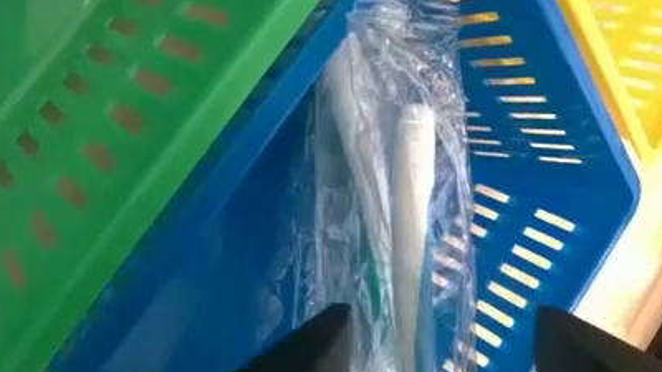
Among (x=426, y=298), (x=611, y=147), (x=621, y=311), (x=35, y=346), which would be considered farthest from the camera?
(x=621, y=311)

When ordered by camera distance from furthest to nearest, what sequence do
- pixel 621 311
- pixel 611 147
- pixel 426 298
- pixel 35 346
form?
pixel 621 311 > pixel 611 147 > pixel 426 298 > pixel 35 346

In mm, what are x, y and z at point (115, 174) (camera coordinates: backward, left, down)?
(-82, 30, -1)

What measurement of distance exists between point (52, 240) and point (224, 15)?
0.041m

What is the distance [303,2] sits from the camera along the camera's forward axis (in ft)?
0.266

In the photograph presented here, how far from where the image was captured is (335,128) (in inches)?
4.21

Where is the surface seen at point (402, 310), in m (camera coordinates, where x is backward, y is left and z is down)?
(-0.098, -0.013, 0.023)

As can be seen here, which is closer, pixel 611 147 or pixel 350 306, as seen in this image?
pixel 350 306

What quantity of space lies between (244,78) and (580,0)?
0.077 metres

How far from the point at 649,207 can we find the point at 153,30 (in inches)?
10.58

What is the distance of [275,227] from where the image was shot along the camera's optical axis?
0.150 meters

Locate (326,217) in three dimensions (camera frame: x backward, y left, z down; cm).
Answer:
(-10.5, 0.1, 0.6)

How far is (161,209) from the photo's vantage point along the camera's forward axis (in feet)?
0.257

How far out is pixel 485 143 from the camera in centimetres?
16.6

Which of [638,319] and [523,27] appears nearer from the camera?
[523,27]

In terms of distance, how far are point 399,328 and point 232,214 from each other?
0.204 ft

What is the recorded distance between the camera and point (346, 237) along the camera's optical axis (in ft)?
0.339

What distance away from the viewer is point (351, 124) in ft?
0.335

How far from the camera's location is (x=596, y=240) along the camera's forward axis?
14.6cm

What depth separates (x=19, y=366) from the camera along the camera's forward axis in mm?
74

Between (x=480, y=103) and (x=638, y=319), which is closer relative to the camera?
(x=480, y=103)

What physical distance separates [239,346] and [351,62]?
0.299 ft

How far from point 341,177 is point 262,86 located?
0.092 ft
